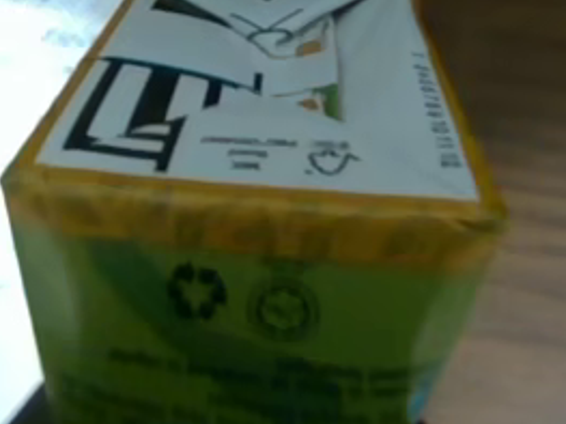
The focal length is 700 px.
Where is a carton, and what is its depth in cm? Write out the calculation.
Pixel: (259, 214)
Opposite edges: (17, 258), (484, 264)
Apparent span = √((484 - 17)² + (264 - 258)²) = 467 px
Actual span ≈ 3.6 cm
Distance = focal length × actual span / apparent span = 700 × 3.6 / 467 = 5.4 cm
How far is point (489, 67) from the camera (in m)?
0.106
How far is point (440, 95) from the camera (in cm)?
6.6
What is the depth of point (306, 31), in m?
0.079
